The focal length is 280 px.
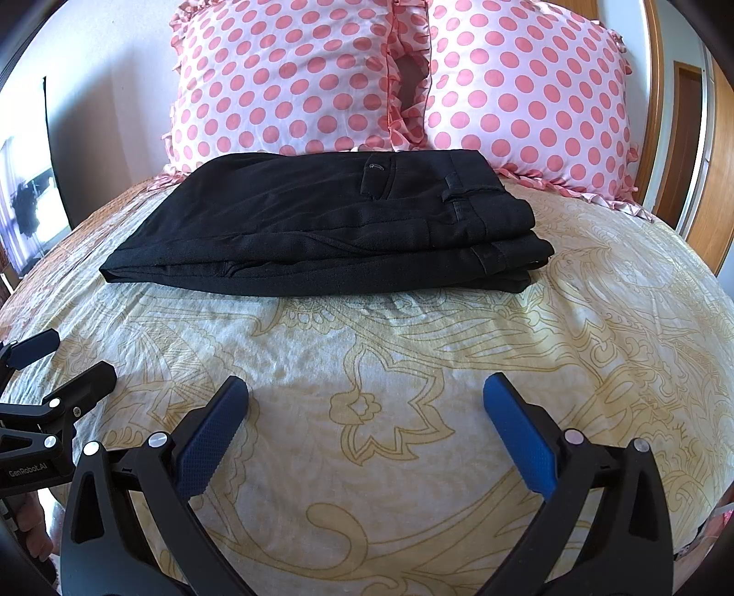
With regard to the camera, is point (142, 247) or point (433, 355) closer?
point (433, 355)

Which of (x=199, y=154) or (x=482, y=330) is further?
(x=199, y=154)

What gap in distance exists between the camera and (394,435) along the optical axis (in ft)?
0.33

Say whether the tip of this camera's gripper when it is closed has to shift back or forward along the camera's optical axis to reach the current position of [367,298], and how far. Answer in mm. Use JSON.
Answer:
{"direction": "forward", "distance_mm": 31}

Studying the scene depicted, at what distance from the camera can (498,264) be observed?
0.467 ft

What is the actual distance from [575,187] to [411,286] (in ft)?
1.27

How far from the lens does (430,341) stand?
0.14 m

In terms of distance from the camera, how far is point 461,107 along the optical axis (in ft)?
1.06

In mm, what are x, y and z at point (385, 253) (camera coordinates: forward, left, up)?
(147, -10, 23)

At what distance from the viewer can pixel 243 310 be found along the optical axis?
0.15 m

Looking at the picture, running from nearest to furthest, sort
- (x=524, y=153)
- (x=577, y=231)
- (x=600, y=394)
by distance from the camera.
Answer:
1. (x=600, y=394)
2. (x=577, y=231)
3. (x=524, y=153)

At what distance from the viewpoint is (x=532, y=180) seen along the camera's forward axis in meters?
0.34

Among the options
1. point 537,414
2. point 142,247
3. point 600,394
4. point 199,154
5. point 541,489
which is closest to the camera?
point 541,489

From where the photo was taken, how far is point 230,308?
0.504 feet

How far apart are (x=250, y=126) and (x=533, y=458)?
0.49 m

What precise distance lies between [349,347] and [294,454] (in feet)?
0.19

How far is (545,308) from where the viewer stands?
0.14 meters

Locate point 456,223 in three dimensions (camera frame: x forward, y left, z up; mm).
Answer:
(155, -53, 44)

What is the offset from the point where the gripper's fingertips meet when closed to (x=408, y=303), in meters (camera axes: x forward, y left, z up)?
(0.027, -0.023, 0.034)

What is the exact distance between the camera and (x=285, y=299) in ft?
0.52

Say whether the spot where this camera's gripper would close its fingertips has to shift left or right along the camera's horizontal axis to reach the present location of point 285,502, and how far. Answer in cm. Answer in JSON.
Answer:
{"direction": "left", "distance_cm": 2.9}

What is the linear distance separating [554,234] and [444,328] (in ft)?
0.58

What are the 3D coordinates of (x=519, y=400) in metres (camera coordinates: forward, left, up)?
(0.085, -0.054, -0.036)

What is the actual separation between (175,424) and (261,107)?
43.7cm

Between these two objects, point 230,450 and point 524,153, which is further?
point 524,153

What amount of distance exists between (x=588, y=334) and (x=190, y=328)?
0.756ft

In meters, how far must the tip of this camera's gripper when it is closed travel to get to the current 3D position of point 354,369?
0.009
